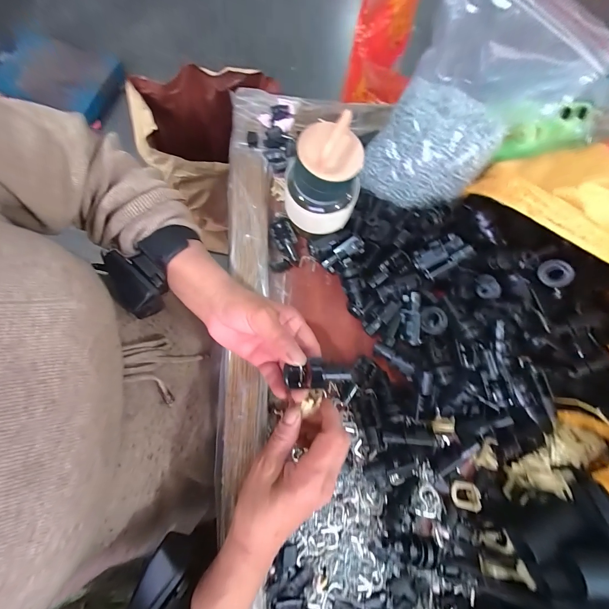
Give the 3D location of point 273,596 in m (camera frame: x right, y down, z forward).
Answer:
(-0.029, 0.275, 0.270)

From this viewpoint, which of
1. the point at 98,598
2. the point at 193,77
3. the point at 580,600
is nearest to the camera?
the point at 580,600

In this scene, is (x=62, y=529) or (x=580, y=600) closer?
(x=62, y=529)

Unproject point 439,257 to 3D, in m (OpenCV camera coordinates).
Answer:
(0.145, -0.051, 0.308)

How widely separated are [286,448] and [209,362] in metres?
0.153

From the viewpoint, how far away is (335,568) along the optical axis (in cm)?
28.1

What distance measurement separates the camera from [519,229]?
30.5cm

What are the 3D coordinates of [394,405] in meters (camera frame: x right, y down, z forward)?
(0.092, 0.103, 0.292)

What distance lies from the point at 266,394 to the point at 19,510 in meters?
0.186

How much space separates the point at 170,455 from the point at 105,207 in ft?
0.784

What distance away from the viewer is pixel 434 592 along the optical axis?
274 mm

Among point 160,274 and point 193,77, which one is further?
point 193,77

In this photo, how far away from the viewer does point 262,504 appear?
8.25 inches

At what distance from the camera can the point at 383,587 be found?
276mm

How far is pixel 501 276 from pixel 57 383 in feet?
1.269

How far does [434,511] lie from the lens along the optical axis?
299mm

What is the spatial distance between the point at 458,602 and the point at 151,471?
0.318 metres

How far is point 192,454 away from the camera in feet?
0.979

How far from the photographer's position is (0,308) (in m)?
0.165

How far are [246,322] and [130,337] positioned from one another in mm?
119

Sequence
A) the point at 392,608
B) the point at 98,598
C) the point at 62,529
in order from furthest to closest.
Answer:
the point at 98,598 > the point at 392,608 > the point at 62,529

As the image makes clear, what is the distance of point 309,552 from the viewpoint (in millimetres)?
281

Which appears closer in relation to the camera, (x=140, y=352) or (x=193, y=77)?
(x=140, y=352)
